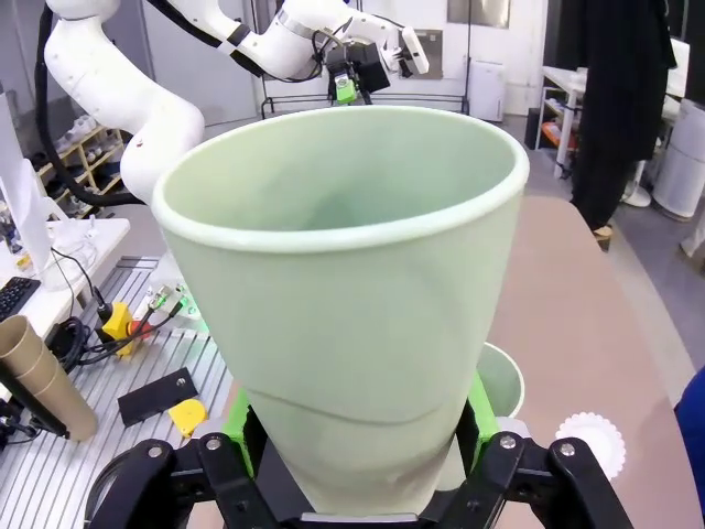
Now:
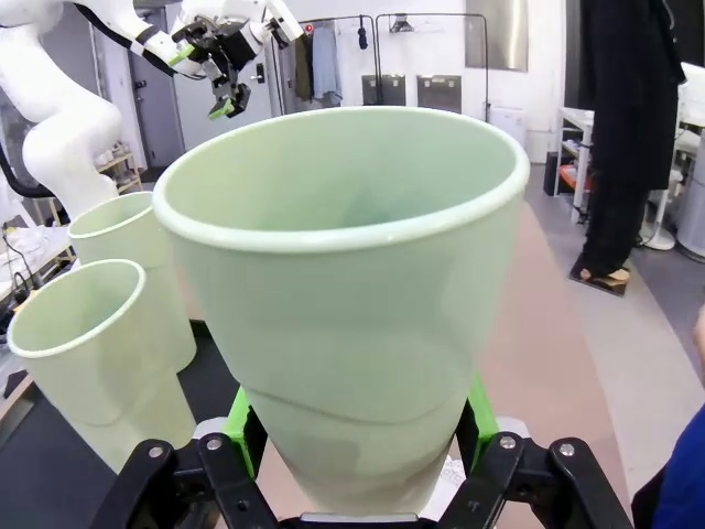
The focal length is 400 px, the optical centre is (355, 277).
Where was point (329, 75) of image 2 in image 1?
hidden
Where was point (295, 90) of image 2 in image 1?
hidden
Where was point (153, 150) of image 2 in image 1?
hidden
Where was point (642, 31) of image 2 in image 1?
[642, 21]
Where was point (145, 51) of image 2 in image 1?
[236, 52]
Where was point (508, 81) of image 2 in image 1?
[489, 36]
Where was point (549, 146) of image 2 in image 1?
[527, 98]
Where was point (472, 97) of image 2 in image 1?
[452, 51]
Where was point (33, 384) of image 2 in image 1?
hidden
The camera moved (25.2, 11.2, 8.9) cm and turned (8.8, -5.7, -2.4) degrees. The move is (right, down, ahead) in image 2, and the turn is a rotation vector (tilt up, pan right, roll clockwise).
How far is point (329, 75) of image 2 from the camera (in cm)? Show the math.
In image 1: hidden, so can't triangulate
Depth by eye ~ 339.6 cm
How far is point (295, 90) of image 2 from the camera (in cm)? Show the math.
In image 1: hidden, so can't triangulate
Depth by eye ~ 351.0 cm
